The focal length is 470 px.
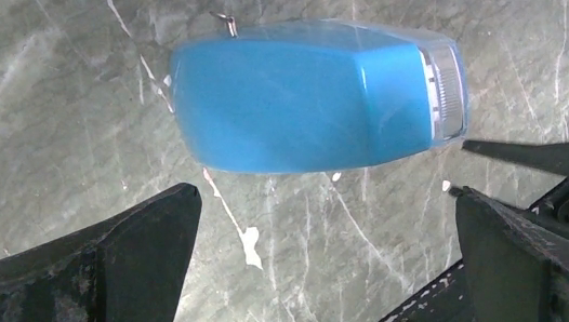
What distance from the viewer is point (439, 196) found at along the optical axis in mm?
401

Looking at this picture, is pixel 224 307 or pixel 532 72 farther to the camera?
pixel 532 72

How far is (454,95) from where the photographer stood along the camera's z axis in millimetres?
157

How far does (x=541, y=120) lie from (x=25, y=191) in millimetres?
426

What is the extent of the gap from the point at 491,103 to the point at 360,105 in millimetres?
302

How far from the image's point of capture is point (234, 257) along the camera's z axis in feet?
1.156

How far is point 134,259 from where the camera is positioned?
0.111m

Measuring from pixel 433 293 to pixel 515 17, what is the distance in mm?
262

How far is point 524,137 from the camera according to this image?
0.421 metres

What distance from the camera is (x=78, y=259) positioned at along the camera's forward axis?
9.2 centimetres

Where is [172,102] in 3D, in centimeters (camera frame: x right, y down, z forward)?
(-7.3, -3.9, 32.0)

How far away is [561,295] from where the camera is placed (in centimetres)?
7.3

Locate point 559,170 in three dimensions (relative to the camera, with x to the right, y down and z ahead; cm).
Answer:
(11.5, 0.4, 18.2)

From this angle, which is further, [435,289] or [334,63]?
[435,289]

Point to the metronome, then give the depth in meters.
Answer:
(309, 96), 0.166 meters

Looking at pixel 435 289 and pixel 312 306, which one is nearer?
pixel 312 306

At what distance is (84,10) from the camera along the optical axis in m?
0.299

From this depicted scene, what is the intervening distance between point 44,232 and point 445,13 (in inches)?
13.18
